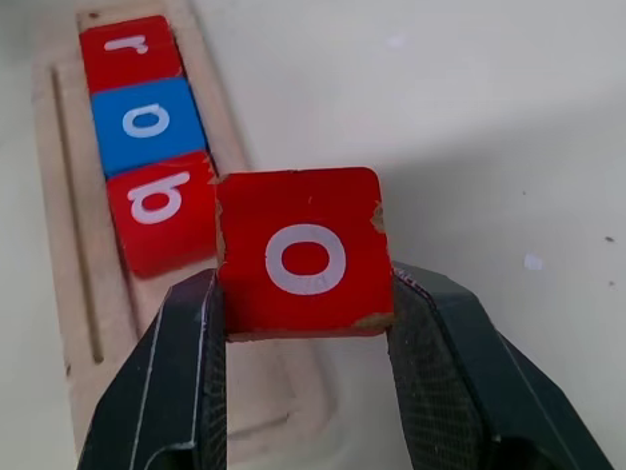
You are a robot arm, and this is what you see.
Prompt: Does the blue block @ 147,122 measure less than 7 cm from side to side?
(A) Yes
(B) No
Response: A

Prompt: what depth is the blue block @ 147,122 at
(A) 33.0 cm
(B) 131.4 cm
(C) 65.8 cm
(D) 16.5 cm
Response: D

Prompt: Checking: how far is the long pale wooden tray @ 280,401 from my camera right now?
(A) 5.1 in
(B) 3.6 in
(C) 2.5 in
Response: A

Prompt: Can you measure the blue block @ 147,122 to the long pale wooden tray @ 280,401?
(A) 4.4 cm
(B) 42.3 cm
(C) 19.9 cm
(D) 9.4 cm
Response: D

